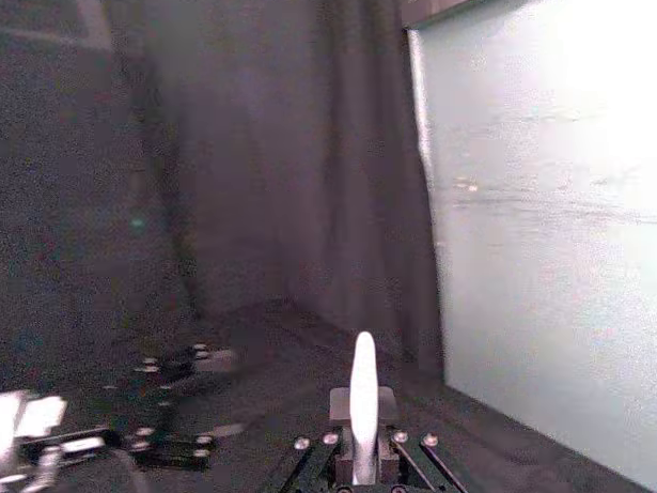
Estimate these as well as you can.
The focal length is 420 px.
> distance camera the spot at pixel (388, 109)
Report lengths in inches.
30.7 inches
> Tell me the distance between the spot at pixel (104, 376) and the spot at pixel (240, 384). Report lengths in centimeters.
24.4 centimeters
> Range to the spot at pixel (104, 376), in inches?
25.5 inches
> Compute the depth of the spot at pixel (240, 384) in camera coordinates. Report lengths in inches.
22.1 inches
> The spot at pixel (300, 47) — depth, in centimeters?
74.4 centimeters
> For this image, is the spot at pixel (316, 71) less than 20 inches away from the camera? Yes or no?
no
